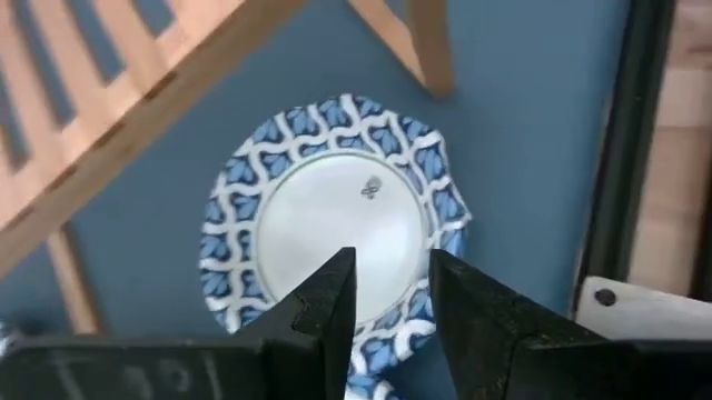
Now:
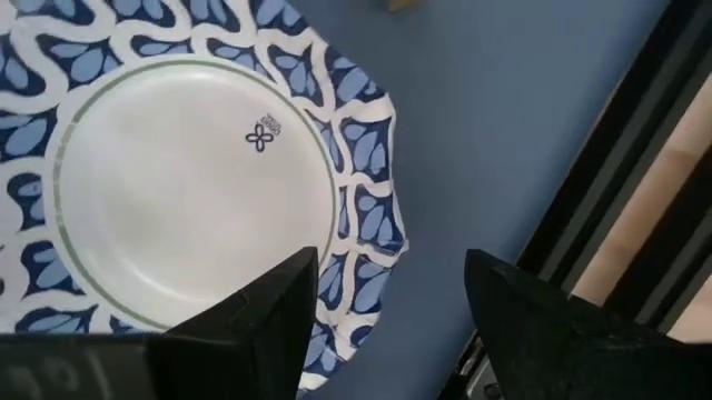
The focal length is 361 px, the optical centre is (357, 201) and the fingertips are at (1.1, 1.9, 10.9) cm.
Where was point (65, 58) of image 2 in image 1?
[268, 163]
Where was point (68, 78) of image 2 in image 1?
[269, 174]
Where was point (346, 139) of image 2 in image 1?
[419, 164]
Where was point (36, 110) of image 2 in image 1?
[253, 194]
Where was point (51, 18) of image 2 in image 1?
[266, 142]
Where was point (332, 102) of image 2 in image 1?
[406, 146]
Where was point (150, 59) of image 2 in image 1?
[307, 157]
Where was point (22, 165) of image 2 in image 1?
[244, 224]
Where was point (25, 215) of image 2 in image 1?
[242, 253]
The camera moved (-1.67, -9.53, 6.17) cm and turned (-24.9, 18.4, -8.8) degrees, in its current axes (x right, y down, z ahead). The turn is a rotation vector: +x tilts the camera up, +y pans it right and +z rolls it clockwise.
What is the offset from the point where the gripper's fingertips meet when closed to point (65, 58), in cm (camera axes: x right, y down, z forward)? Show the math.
Same point in image 1: (268, 163)
Lens distortion: small
Without the rotation = (268, 163) rotated by (24.9, -18.4, 8.8) degrees = (120, -69)
Shift in y = -69 - 58 = -127 px
Pixels from centre = -69 - 201 = -270 px
Depth = (focal length * move down - pixels from centre * move ahead) / shift = (361 * (-9.53) - (-270) * 6.17) / (-127) = (-3440.33 - (-1665.9)) / (-127) = -1774.43 / (-127) = 14.0 cm
Right of the camera ≈ -11.5 cm
Down from the camera ≈ -5.6 cm
Offset = (right, down, depth) - fingertips = (-11.5, -5.6, 14.0) - (1.1, 1.9, 10.9) = (-12.6, -7.5, 3.1) cm
Is that point where the fingertips would close? no
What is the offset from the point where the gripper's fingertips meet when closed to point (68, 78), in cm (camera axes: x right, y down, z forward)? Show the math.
Same point in image 1: (269, 174)
Lens distortion: small
Without the rotation = (269, 174) rotated by (24.9, -18.4, 8.8) degrees = (123, -51)
Shift in y = -51 - 78 = -129 px
Pixels from centre = -51 - 201 = -252 px
Depth = (focal length * move down - pixels from centre * move ahead) / shift = (361 * (-9.53) - (-252) * 6.17) / (-129) = (-3440.33 - (-1554.84)) / (-129) = -1885.49 / (-129) = 14.6 cm
Right of the camera ≈ -11.8 cm
Down from the camera ≈ -5.1 cm
Offset = (right, down, depth) - fingertips = (-11.8, -5.1, 14.6) - (1.1, 1.9, 10.9) = (-12.9, -7.0, 3.7) cm
Is that point where the fingertips would close? no
